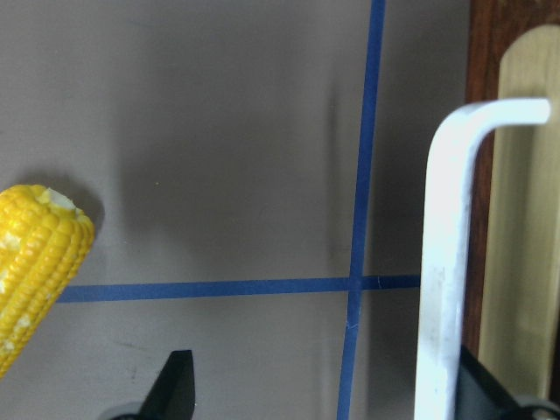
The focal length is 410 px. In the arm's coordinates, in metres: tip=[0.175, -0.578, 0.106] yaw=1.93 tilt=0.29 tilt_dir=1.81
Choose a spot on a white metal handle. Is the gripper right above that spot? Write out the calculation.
White metal handle: at (442, 262)
Spot straight below the gripper: (254, 276)
Error right in the image ≈ 0.025 m
Error up in the image ≈ 0.047 m
Image right, in the arm's axes = (cos(yaw), sin(yaw)) = (cos(1.93), sin(1.93)) = (-0.352, 0.936)
Image up, in the arm's axes = (-sin(yaw), cos(yaw)) = (-0.936, -0.352)
Move = error right * image right + error up * image up = 0.025 * (-0.352, 0.936) + 0.047 * (-0.936, -0.352) = (-0.053, 0.007) m
Target = tip + move = (0.175, -0.578) + (-0.053, 0.007) = (0.122, -0.571) m
Length of the move = sqrt((-0.053)^2 + 0.007^2) = 0.053 m
Lined up (within 0.02 m)? 0.053 >= 0.02, so no
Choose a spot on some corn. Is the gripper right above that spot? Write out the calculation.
Corn: at (35, 262)
Spot straight below the gripper: (254, 276)
Error right in the image ≈ -0.111 m
Error up in the image ≈ 0.034 m
Image right, in the arm's axes = (cos(yaw), sin(yaw)) = (cos(1.93), sin(1.93)) = (-0.352, 0.936)
Image up, in the arm's axes = (-sin(yaw), cos(yaw)) = (-0.936, -0.352)
Move = error right * image right + error up * image up = -0.111 * (-0.352, 0.936) + 0.034 * (-0.936, -0.352) = (0.007, -0.116) m
Target = tip + move = (0.175, -0.578) + (0.007, -0.116) = (0.182, -0.694) m
Length of the move = sqrt(0.007^2 + (-0.116)^2) = 0.116 m
Lined up (within 0.02 m)? 0.116 >= 0.02, so no
